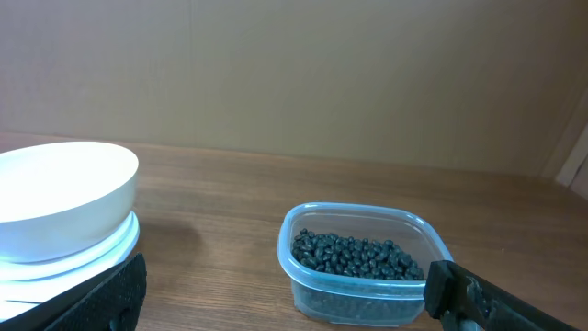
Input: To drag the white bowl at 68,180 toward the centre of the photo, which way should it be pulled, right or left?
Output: Right
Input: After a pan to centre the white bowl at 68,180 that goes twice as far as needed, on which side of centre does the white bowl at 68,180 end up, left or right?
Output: Right
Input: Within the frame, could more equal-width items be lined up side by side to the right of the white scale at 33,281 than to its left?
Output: Yes
